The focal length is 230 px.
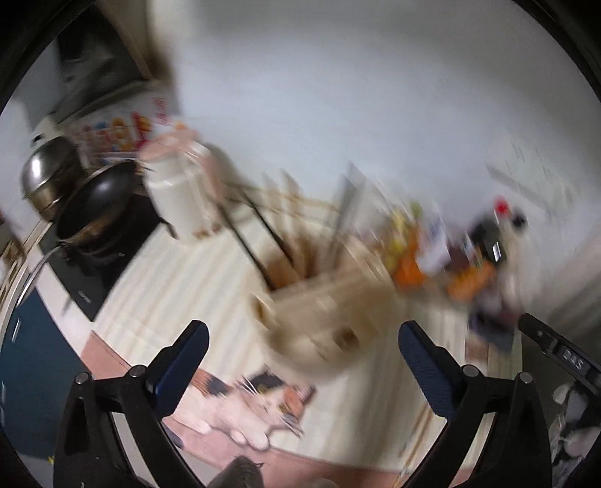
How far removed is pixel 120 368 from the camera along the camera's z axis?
30.1 centimetres

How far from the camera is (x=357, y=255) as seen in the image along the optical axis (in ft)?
0.725

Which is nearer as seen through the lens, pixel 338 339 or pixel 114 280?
pixel 338 339

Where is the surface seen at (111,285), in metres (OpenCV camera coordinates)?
(-0.445, 0.072, 0.405)

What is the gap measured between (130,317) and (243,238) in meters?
0.307

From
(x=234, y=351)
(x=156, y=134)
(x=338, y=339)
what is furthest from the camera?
(x=156, y=134)

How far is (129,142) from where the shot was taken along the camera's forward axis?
0.514 m

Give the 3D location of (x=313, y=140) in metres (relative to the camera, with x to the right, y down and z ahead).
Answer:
(0.024, -0.210, 0.391)

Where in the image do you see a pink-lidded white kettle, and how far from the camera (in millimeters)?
(180, 195), 382 millimeters

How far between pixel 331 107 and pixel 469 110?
23.5cm

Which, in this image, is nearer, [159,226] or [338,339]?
[338,339]

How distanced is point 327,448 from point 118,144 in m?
0.974

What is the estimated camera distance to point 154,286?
1.364 feet

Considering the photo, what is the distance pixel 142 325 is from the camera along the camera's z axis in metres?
0.362

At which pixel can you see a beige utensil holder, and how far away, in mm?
(330, 315), 189 mm

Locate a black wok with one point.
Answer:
(97,202)

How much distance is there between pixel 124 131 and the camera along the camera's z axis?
0.479 m

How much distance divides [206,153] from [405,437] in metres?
0.570

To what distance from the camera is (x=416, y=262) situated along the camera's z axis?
348mm

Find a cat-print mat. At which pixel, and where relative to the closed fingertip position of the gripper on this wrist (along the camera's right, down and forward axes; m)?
(255, 405), offset (-0.069, 0.199, 0.167)

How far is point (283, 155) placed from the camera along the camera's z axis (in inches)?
17.22

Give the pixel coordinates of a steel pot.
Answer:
(49, 176)
